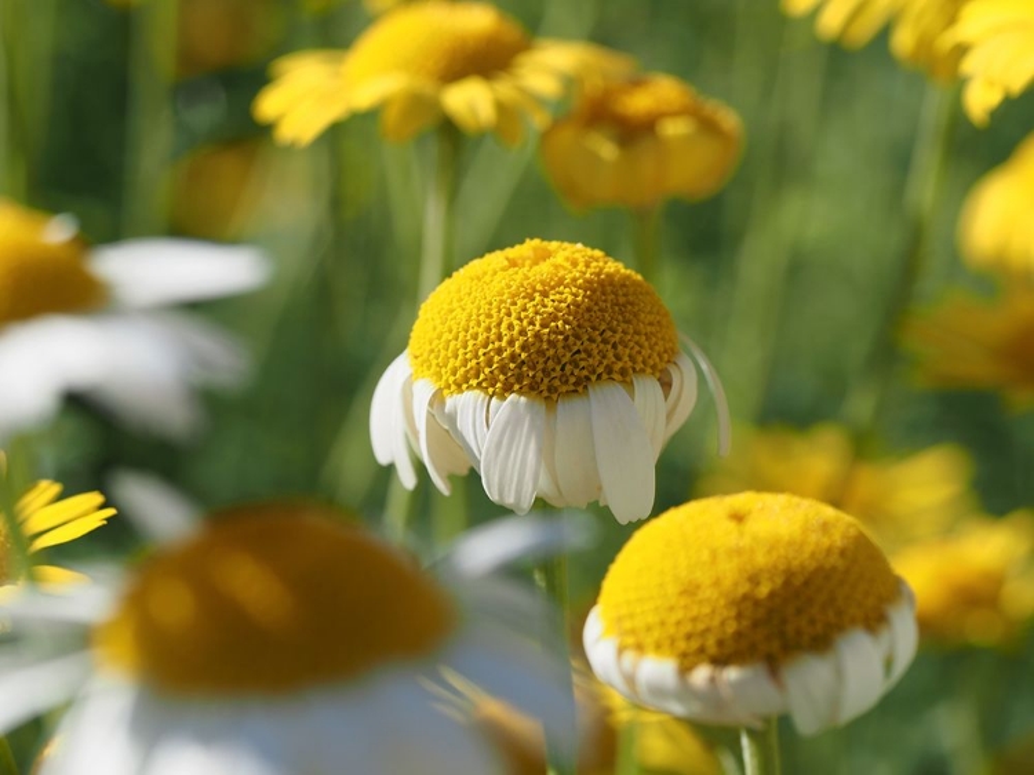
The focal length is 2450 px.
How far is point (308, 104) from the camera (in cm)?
19.1
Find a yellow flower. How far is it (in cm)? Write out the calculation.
Position in the image: (753, 614)
Edge pixels: (593, 611), (913, 619)
Span in pixels = √((913 − 593)² + (619 − 611)²) = 320 px
True span ≈ 1.6 cm
Depth = focal length × true span ÷ span in pixels = 2450 × 1.6 ÷ 320 = 12.2 cm
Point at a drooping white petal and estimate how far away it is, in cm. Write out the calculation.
Position in the image: (177, 270)
Edge pixels: (93, 270), (269, 270)
Span in pixels = 269 − 93 = 176 px
True span ≈ 1.1 cm
Depth = focal length × true span ÷ span in pixels = 2450 × 1.1 ÷ 176 = 15.3 cm
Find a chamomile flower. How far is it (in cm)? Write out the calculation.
Position in the image: (538, 381)
Edge pixels: (375, 395), (692, 370)
Span in pixels = √((692 − 375)² + (395 − 370)²) = 318 px
True span ≈ 1.7 cm
Depth = focal length × true span ÷ span in pixels = 2450 × 1.7 ÷ 318 = 13.1 cm
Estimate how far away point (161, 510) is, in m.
0.125
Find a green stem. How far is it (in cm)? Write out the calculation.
Position in the image: (913, 261)
Edge pixels: (860, 446), (949, 90)
Span in pixels = √((949 − 860)² + (446 − 90)²) = 367 px
True span ≈ 2.9 cm
Depth = focal length × true span ÷ span in pixels = 2450 × 2.9 ÷ 367 = 19.4 cm
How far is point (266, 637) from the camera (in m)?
0.113
